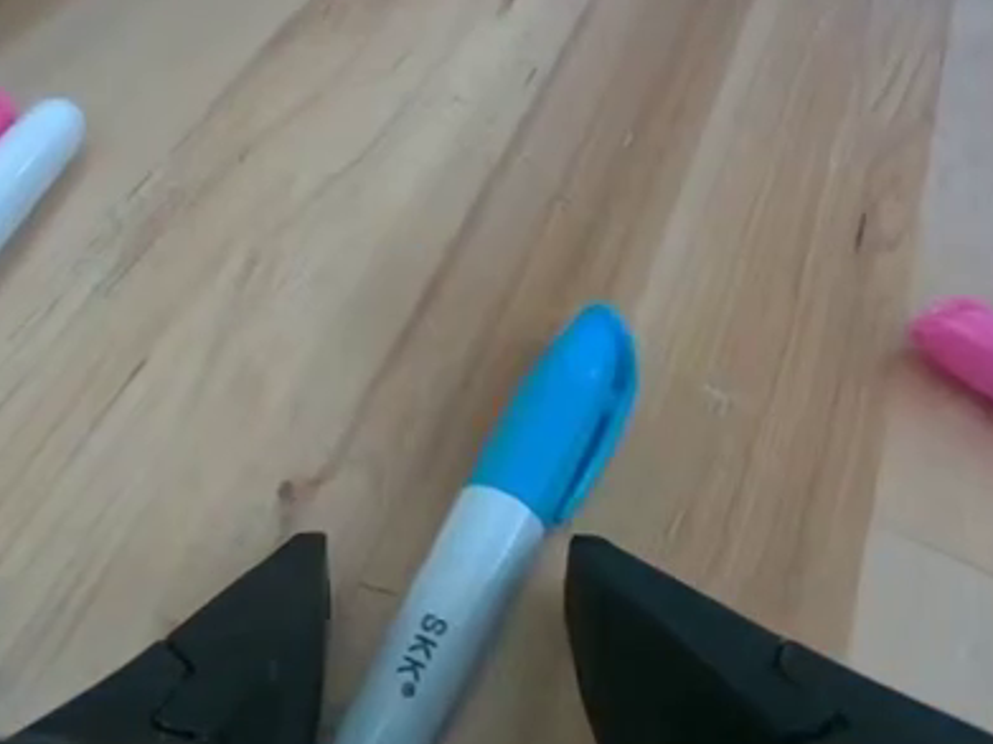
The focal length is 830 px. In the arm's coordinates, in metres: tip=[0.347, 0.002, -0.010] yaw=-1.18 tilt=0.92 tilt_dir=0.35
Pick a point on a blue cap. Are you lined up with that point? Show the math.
Blue cap: pixel (552, 425)
Going straight down, the gripper lands at: (452, 578)
Offset right in the picture ≈ 0.015 m
Offset up in the picture ≈ 0.021 m
Picture right, in the arm's axes = (cos(yaw), sin(yaw)) = (cos(-1.18), sin(-1.18)) = (0.381, -0.925)
Picture up, in the arm's axes = (-sin(yaw), cos(yaw)) = (0.925, 0.381)
Move = offset right × picture right + offset up × picture up = 0.015 × (0.381, -0.925) + 0.021 × (0.925, 0.381) = (0.025, -0.006) m
New position = tip + move = (0.347, 0.002) + (0.025, -0.006) = (0.372, -0.004) m
Distance to move = √(0.025² + (-0.006)²) = 0.026 m
Lined up (within 0.02 m)? 0.026 ≥ 0.02, so no
